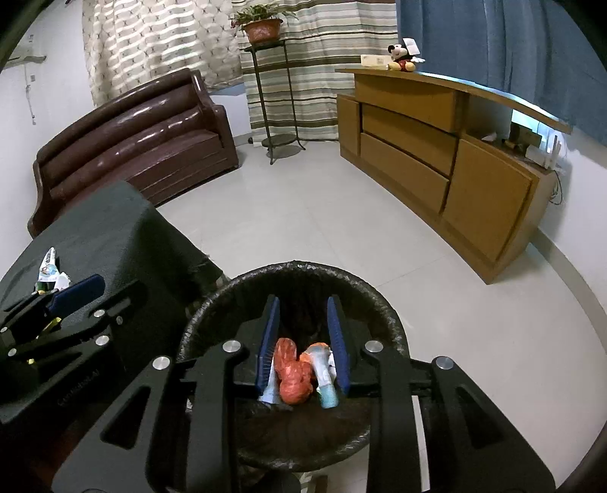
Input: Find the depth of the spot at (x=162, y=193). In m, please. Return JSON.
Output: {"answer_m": 1.43}
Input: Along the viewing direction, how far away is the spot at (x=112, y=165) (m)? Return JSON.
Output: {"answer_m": 1.34}
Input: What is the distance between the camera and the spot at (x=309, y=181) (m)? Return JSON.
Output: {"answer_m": 1.41}
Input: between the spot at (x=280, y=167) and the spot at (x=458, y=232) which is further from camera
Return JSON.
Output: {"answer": "spot at (x=280, y=167)"}
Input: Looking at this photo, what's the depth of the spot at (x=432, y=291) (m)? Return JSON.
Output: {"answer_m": 0.74}
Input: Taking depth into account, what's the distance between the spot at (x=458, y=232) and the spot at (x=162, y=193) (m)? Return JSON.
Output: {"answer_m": 1.79}
